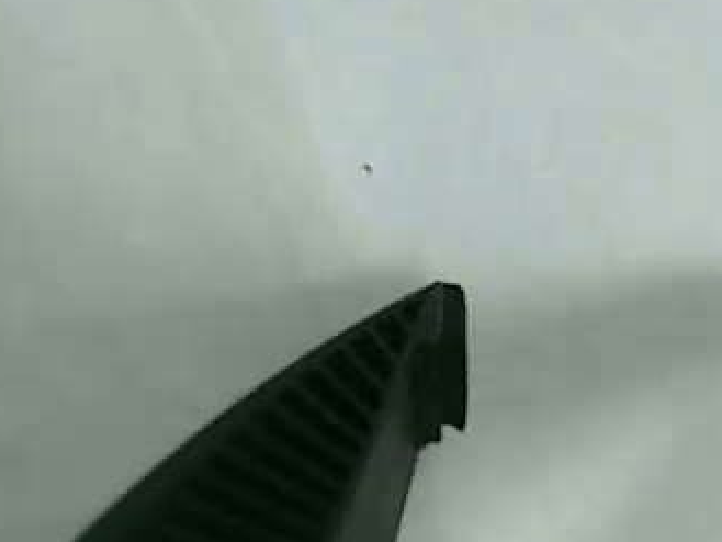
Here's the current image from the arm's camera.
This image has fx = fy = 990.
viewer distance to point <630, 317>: 13 cm
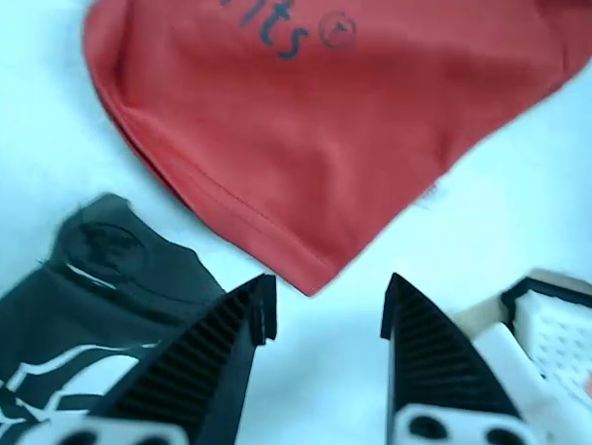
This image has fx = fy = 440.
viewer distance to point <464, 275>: 22 cm
